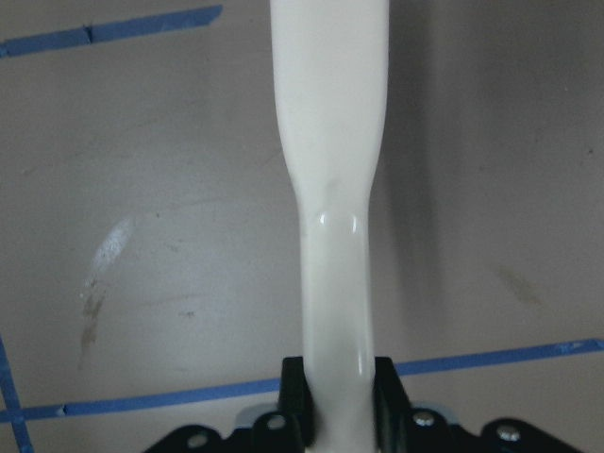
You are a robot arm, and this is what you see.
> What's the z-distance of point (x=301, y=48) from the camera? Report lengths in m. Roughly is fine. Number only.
0.14
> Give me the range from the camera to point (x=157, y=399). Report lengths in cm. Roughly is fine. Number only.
29
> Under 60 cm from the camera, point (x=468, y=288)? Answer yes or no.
yes
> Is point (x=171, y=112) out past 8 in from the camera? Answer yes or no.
yes
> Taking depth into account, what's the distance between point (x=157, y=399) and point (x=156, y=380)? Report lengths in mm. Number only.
13
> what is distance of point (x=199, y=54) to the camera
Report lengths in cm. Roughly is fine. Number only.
25
